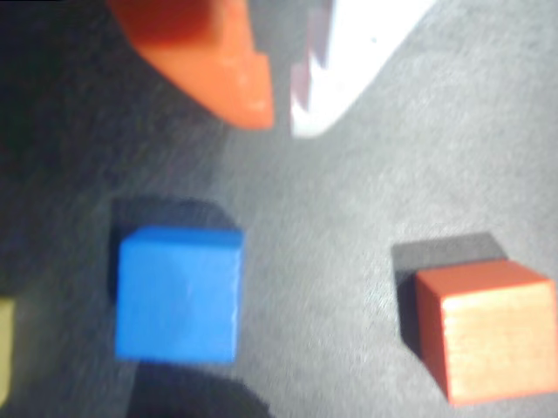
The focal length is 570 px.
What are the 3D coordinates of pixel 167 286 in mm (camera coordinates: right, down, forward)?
(-26, 16, 113)

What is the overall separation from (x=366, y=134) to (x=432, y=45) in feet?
0.079

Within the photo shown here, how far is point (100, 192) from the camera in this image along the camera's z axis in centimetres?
12.7

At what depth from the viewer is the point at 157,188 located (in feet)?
0.415

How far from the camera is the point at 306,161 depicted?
0.126 meters

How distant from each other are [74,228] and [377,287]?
0.070 meters

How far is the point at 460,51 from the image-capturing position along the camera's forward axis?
0.123m

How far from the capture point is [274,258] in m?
0.128

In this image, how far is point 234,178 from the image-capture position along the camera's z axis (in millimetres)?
126

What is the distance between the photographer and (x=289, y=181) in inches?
4.97

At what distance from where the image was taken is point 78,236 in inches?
5.03

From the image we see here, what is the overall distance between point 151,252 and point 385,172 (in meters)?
0.053

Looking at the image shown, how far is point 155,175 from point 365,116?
48 mm

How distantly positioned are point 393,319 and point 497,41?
0.217 feet

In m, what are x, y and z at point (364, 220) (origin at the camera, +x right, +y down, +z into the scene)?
(0.015, 0.003, 0.127)

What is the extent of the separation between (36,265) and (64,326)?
16 mm

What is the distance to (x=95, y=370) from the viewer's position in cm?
13.2

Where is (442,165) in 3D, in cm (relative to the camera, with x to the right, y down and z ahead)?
(3.2, -0.9, 12.6)
